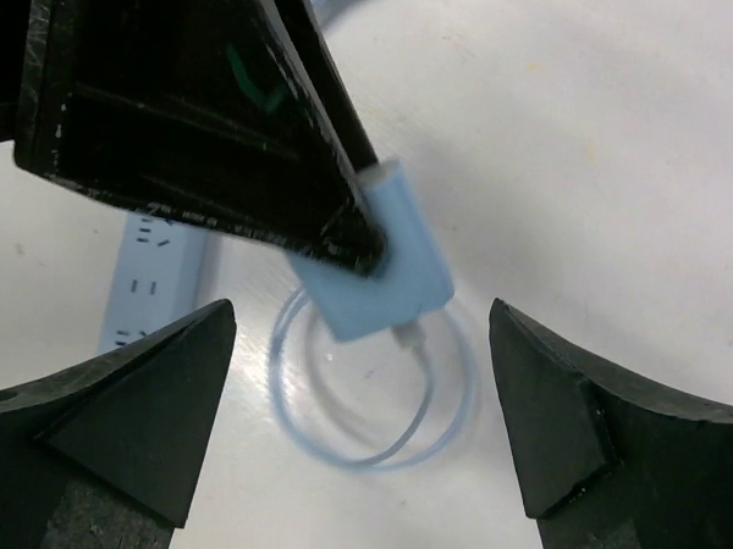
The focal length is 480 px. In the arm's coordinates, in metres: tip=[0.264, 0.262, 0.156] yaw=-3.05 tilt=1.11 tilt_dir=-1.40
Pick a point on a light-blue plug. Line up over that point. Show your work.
Light-blue plug: at (411, 286)
Spot straight below the gripper: (359, 313)
Error right in the picture ≈ 0.017 m
Error up in the picture ≈ 0.007 m
Picture right, in the arm's axes = (cos(yaw), sin(yaw)) = (cos(-3.05), sin(-3.05)) = (-0.996, -0.091)
Picture up, in the arm's axes = (-sin(yaw), cos(yaw)) = (0.091, -0.996)
Move = error right · picture right + error up · picture up = 0.017 · (-0.996, -0.091) + 0.007 · (0.091, -0.996) = (-0.016, -0.009) m
New position = tip + move = (0.264, 0.262) + (-0.016, -0.009) = (0.248, 0.253) m
Length of the move = √((-0.016)² + (-0.009)²) = 0.018 m
Already lined up (within 0.02 m)? 0.018 < 0.02, so yes
